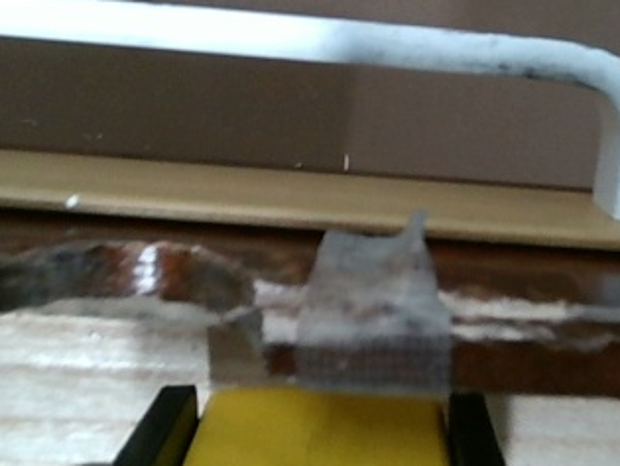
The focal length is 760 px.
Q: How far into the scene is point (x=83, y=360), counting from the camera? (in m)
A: roughly 0.187 m
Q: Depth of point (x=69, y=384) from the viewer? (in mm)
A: roughly 190 mm
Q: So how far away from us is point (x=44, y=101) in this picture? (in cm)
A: roughly 28.5 cm
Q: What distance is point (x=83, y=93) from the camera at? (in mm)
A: roughly 283 mm
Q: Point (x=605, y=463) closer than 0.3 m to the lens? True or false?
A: true
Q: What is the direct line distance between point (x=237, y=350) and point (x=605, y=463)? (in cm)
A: roughly 11.5 cm
